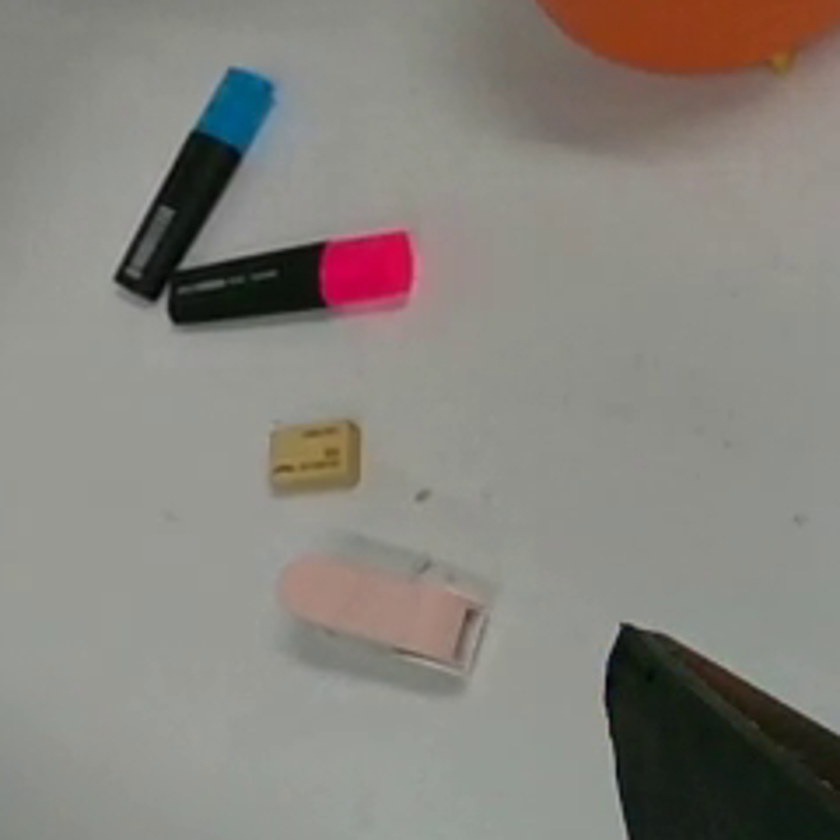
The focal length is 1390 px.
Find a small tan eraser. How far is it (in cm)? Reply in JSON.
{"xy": [320, 453], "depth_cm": 51.0}
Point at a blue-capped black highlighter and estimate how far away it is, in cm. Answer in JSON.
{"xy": [229, 127], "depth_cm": 57.7}
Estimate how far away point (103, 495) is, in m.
0.566
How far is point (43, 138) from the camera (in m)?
0.648
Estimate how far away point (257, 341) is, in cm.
55.4
